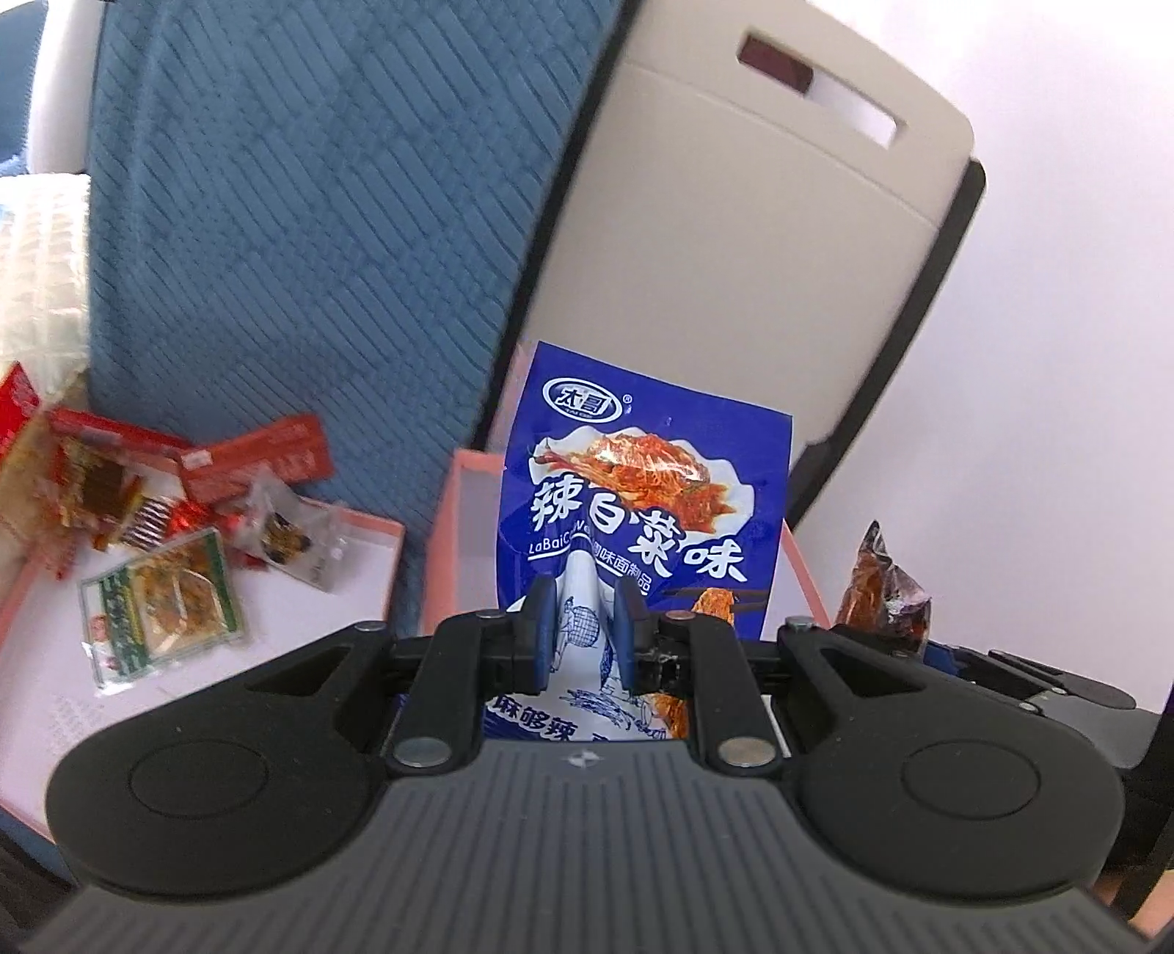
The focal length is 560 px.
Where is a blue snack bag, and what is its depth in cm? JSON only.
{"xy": [633, 475], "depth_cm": 19.3}
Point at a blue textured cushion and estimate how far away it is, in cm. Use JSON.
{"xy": [320, 190], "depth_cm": 28.8}
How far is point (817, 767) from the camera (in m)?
0.06
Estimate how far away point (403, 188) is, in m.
0.29
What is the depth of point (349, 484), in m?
0.43
